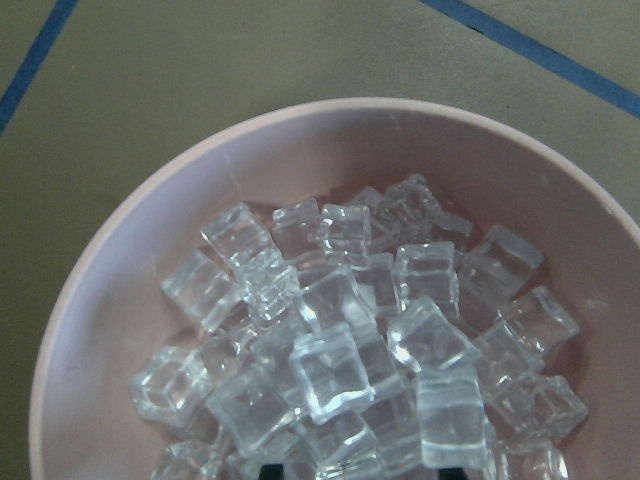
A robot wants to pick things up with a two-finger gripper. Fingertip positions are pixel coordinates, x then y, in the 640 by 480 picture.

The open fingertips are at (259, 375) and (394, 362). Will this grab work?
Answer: Yes

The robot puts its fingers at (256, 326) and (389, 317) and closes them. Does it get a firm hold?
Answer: No

